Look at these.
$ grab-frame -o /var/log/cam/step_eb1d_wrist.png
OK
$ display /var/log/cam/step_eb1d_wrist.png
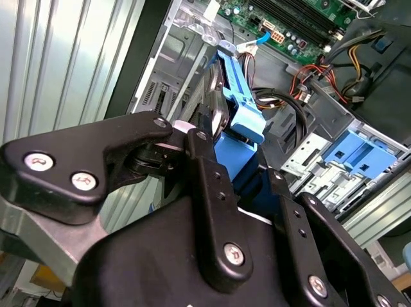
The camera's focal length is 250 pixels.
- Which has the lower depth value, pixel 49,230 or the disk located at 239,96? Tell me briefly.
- Going with pixel 49,230.
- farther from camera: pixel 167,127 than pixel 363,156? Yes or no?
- no
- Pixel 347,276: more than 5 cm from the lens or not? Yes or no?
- yes
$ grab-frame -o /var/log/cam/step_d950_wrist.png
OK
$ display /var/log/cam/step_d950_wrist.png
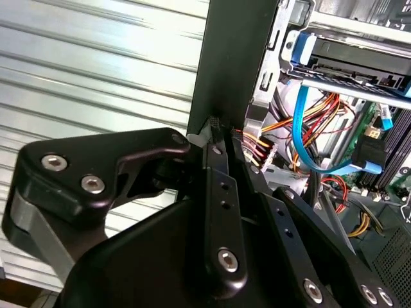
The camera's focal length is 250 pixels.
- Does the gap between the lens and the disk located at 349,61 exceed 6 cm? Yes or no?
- yes
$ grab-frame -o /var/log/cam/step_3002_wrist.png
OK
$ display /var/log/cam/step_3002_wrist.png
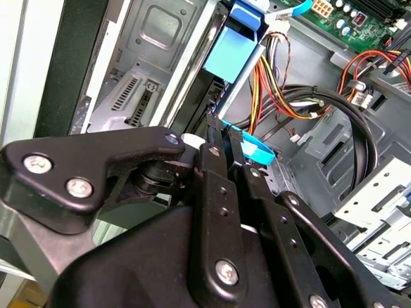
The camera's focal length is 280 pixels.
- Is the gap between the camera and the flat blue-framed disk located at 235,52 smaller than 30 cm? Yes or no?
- yes
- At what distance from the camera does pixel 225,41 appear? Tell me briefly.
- Close to 15.5 cm.
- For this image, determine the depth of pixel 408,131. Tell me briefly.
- That's 22.9 cm.
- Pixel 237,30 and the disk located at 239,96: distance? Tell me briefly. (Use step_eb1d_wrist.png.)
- About 25.9 cm, straight-line.
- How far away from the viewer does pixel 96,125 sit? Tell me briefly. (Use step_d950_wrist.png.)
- It's 37.9 cm away.
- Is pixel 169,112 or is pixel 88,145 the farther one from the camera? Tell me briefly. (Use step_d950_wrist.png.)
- Pixel 169,112 is farther.
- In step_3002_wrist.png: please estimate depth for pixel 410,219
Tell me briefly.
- It's about 21.5 cm away.
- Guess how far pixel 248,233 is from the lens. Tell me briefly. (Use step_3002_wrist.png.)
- 9.3 cm.
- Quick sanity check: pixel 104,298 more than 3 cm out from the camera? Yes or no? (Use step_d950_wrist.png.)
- yes
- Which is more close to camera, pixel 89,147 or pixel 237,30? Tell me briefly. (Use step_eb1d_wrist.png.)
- Pixel 89,147 is closer to the camera.
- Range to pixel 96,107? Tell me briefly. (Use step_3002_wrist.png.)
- Depth: 21.6 cm.
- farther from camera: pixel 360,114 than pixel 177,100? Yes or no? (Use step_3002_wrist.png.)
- yes
